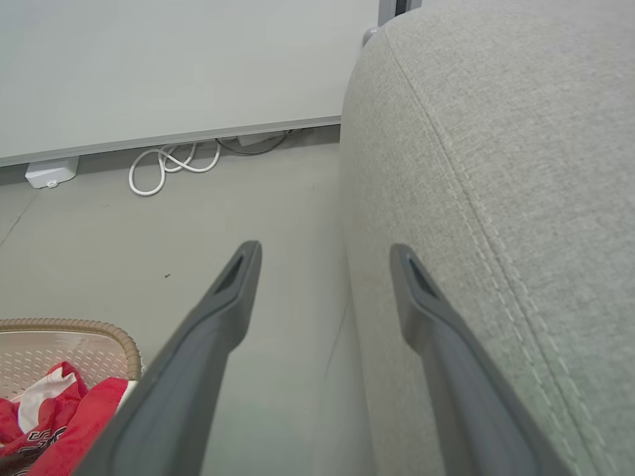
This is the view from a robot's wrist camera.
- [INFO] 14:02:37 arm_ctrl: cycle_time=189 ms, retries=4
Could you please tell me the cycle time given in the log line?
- 189 ms
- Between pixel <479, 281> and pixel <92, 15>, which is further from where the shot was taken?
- pixel <92, 15>
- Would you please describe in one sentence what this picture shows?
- Two grey gripper fingers reach over a pale floor, with a light grey upholstered surface on the right, a basket holding red and white fabric at the lower left, and a looped white cable near a white panel at the back.
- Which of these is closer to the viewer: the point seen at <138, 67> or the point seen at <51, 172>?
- the point seen at <138, 67>
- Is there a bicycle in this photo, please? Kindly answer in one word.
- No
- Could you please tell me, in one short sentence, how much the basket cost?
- I can't tell the basket's price from the photo.
